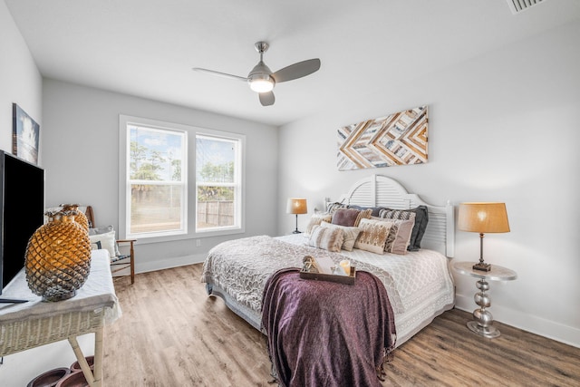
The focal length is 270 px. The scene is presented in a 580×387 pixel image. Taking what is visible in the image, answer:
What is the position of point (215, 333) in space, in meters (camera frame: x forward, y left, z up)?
(2.34, 0.66, -1.23)

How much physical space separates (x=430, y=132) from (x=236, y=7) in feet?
8.03

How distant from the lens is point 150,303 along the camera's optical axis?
2963 millimetres

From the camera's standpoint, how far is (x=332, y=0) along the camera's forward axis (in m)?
1.96

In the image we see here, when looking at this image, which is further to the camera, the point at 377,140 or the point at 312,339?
the point at 377,140

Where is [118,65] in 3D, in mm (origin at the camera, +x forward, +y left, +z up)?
(2957, 1904, 1417)

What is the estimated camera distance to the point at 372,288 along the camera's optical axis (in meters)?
1.84

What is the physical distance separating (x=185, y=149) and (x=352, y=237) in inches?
122

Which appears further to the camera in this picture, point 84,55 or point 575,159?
point 84,55

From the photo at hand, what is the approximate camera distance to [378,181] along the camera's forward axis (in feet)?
11.9

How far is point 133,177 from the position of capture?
4.02m

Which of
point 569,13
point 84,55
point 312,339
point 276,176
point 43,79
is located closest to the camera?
point 312,339

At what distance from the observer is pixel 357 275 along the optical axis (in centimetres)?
192

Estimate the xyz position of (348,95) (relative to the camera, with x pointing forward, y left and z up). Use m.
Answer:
(3.87, -0.85, 1.42)

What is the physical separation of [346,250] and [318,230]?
383 mm

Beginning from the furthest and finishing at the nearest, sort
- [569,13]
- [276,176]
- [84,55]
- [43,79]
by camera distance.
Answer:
[276,176]
[43,79]
[84,55]
[569,13]

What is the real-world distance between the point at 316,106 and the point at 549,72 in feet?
8.94

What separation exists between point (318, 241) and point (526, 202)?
1.99 m

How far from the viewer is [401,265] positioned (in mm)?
2398

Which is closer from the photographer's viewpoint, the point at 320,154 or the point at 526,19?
the point at 526,19

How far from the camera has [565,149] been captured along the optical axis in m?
2.27

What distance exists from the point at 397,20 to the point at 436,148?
153 cm

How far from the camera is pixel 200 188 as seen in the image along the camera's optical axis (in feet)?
15.3
